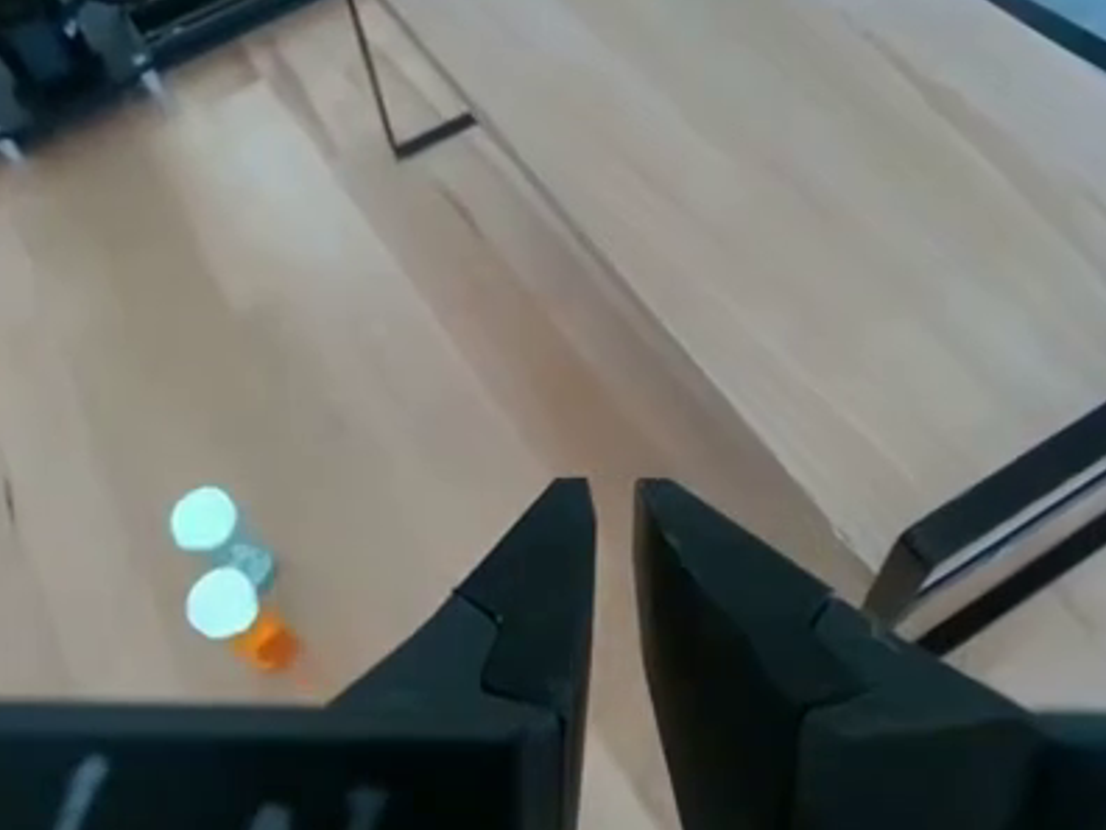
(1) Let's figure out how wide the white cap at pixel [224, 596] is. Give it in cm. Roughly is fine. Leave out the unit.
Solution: 3
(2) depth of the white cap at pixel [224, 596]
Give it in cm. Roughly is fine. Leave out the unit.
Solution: 35
